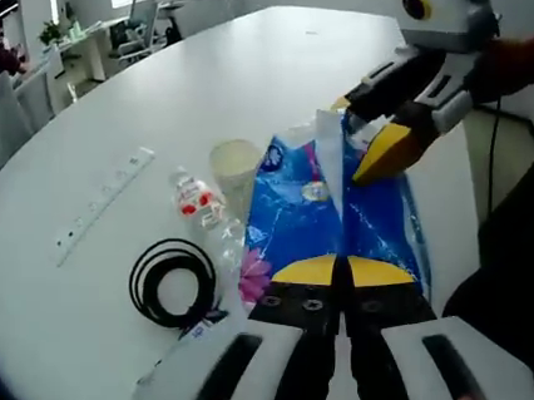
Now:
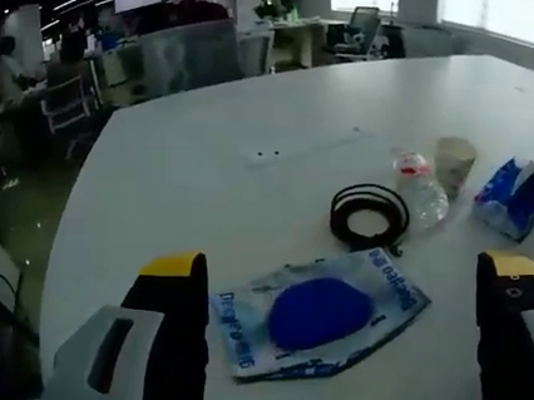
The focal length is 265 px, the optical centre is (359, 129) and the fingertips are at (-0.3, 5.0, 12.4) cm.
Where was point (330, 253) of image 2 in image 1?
[164, 347]
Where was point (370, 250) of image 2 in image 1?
[193, 329]
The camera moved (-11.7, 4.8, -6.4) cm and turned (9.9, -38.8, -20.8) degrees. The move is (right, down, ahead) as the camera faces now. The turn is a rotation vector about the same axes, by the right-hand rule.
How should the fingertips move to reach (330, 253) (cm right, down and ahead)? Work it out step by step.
Match in image 1: (164, 347)
Lens distortion: too large to triangulate
Depth ≈ 32.2 cm
Right of the camera ≈ -3.8 cm
Down from the camera ≈ 16.4 cm
From the fingertips = (right, down, depth) - fingertips = (-3.8, 16.4, 32.2) - (-0.3, 5.0, 12.4) = (-3.5, 11.4, 19.8) cm
Between the fingers? no
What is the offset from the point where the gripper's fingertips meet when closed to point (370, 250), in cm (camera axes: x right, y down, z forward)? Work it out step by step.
Match in image 1: (193, 329)
Lens distortion: too large to triangulate
Depth ≈ 31.1 cm
Right of the camera ≈ 1.4 cm
Down from the camera ≈ 15.2 cm
From the fingertips = (right, down, depth) - fingertips = (1.4, 15.2, 31.1) - (-0.3, 5.0, 12.4) = (1.7, 10.2, 18.7) cm
Between the fingers? no
